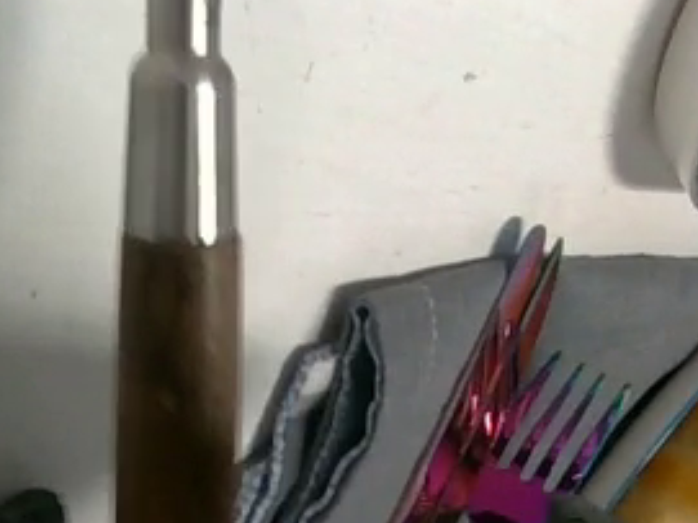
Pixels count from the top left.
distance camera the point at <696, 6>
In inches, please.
8 in
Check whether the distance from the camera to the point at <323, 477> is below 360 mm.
yes
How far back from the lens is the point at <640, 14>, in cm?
21 cm
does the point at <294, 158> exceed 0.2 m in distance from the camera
no
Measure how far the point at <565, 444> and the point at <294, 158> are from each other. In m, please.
0.15 m
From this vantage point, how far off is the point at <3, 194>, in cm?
11 cm
